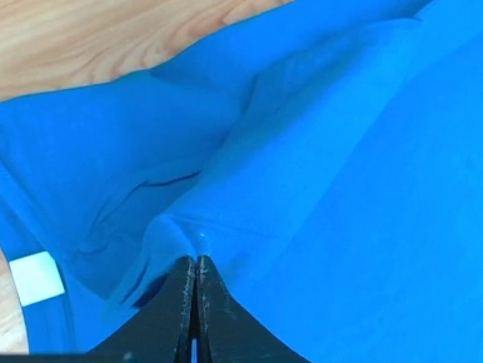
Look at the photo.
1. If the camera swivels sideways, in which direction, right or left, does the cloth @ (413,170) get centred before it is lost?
right
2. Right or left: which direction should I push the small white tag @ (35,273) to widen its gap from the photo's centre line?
left
